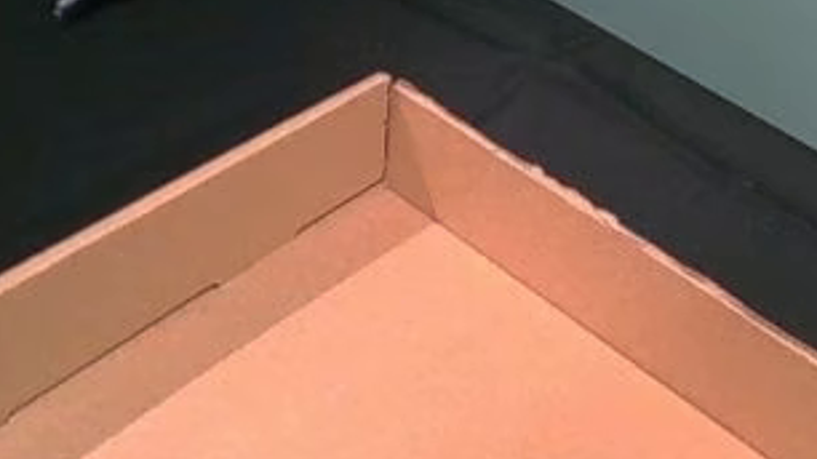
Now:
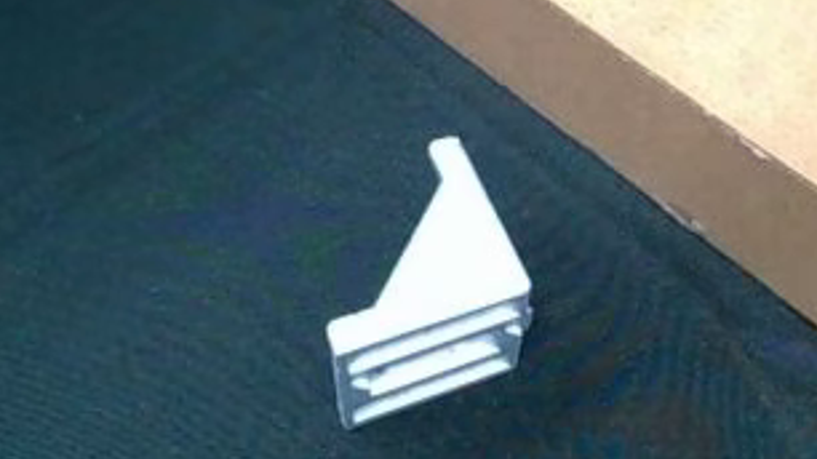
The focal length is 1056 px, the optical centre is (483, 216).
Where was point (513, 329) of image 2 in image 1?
out of view
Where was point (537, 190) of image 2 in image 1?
out of view
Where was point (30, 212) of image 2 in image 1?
out of view
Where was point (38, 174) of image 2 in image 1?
out of view
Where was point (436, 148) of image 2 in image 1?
out of view
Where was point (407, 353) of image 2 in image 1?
out of view
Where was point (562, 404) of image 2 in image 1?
out of view
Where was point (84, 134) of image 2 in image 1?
out of view
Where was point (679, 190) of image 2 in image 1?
out of view
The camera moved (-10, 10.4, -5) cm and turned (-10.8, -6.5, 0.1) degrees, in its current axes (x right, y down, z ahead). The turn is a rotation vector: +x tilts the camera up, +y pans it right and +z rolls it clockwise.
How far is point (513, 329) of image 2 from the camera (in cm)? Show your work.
In image 1: out of view, so can't triangulate
Depth ~ 20.8 cm
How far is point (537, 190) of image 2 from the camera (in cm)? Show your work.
In image 1: out of view, so can't triangulate
Depth ~ 25.3 cm
